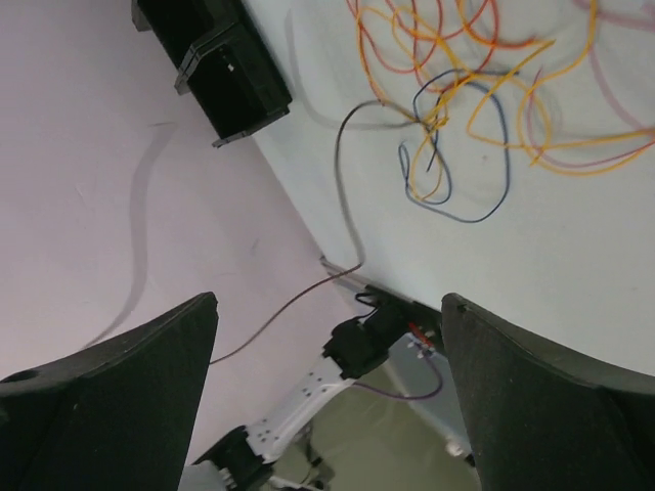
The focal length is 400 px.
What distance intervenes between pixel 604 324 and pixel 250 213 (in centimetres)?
69.9

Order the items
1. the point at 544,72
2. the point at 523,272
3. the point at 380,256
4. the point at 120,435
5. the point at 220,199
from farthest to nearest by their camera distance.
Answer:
1. the point at 220,199
2. the point at 380,256
3. the point at 523,272
4. the point at 544,72
5. the point at 120,435

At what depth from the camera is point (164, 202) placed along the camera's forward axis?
79.9cm

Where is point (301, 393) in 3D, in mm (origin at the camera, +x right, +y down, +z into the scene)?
(-50, 239, 655)

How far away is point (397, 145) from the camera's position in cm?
41.6

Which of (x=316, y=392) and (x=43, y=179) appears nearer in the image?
(x=316, y=392)

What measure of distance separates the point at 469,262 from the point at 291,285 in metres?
0.578

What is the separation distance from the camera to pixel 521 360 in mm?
84

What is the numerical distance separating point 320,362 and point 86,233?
0.500m

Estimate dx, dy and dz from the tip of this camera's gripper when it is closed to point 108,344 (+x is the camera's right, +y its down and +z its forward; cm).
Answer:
(-5.0, 0.5, -5.8)

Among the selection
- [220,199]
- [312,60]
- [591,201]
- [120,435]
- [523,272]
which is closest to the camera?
[120,435]

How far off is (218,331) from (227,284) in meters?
0.110

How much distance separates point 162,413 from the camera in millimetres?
99

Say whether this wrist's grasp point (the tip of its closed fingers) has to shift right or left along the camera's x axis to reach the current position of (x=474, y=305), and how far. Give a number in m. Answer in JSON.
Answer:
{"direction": "right", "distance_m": 0.044}

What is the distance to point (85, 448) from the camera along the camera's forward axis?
0.224 ft

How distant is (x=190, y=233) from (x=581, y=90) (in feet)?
2.456

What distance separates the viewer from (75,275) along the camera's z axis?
2.453 feet

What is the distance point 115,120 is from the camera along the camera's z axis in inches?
28.97

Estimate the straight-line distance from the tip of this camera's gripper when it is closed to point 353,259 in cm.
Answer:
62.3

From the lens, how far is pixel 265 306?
938mm

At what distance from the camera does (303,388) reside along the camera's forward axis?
65.7 centimetres

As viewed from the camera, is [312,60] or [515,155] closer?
[515,155]

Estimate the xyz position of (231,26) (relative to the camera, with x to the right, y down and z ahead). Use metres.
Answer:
(-0.122, -0.271, 0.485)

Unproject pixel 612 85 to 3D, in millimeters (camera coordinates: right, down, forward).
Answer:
(153, -88, 215)

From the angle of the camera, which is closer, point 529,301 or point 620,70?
point 620,70

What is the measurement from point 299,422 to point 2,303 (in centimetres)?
56.6

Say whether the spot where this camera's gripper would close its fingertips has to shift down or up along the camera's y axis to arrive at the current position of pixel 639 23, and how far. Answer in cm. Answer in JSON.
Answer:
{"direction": "up", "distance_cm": 12.4}
